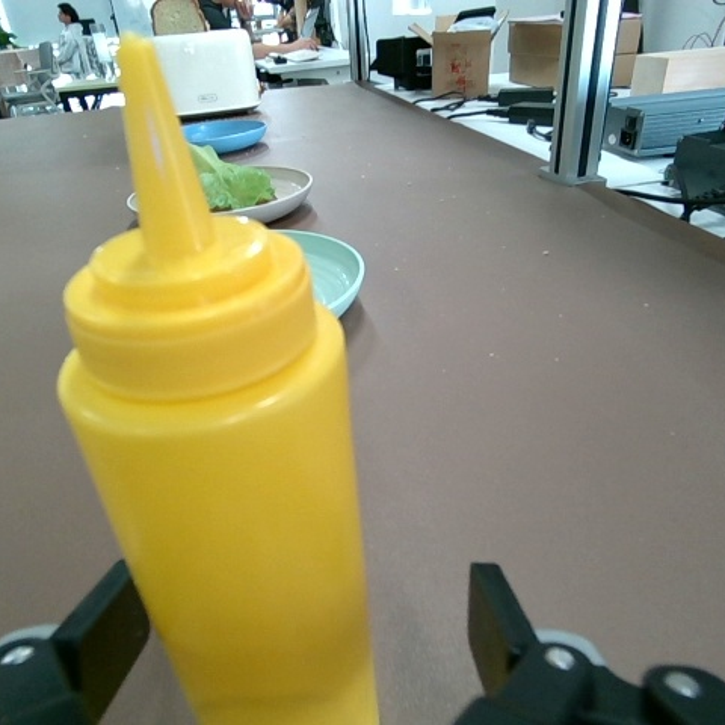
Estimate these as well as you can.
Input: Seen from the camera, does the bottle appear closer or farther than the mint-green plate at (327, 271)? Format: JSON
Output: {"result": "closer"}
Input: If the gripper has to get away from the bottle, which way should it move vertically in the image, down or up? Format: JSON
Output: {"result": "down"}
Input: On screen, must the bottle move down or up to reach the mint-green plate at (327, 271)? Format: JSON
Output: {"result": "up"}
